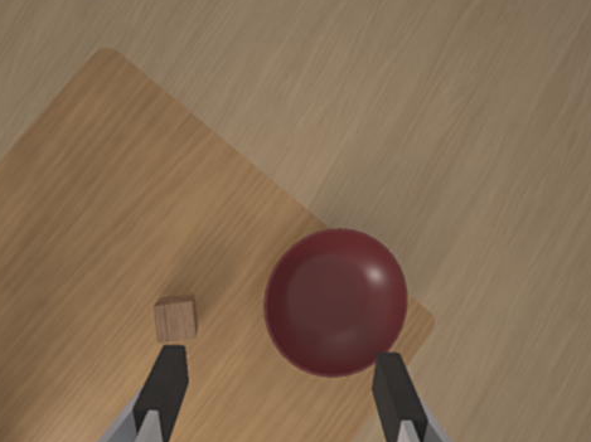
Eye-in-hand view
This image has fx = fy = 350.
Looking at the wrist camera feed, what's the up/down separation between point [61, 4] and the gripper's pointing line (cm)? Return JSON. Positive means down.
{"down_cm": -17.2}

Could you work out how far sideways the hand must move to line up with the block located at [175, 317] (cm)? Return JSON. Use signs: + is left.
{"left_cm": 9.5}

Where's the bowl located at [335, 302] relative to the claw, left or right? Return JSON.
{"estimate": "right"}

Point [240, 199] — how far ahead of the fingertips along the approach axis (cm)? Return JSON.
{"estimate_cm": 22.9}

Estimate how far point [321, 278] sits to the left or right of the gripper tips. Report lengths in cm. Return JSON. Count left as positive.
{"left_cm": -3.9}

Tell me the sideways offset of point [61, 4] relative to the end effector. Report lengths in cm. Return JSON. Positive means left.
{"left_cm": 20.4}

